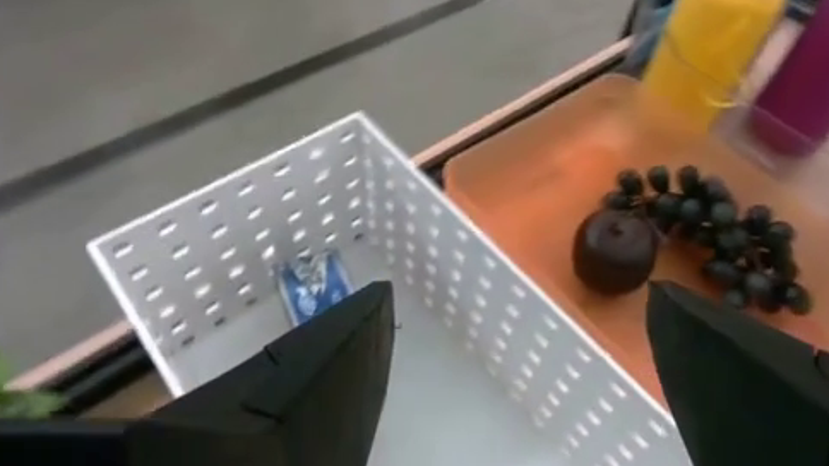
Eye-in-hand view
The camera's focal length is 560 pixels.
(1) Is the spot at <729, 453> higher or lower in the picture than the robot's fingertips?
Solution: lower
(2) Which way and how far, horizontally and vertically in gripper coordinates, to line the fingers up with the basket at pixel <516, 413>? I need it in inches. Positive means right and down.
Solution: [0.6, 6.8]
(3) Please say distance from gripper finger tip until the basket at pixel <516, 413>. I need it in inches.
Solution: 9.5
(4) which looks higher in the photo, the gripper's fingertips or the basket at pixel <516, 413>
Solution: the gripper's fingertips
